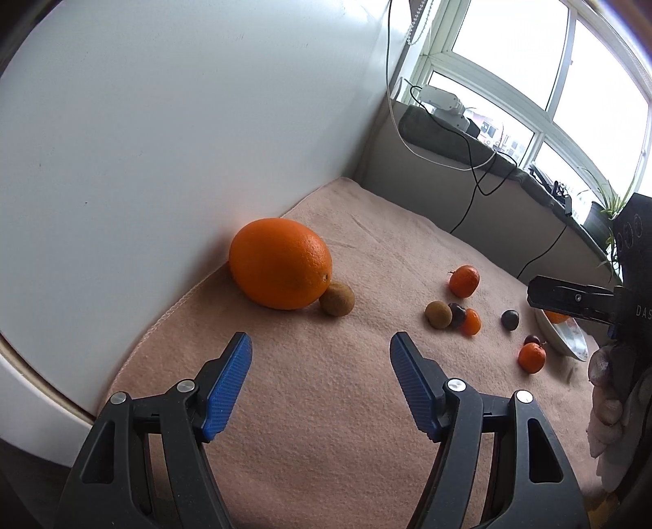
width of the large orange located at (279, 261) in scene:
69 millimeters
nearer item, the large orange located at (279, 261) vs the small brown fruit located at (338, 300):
the large orange
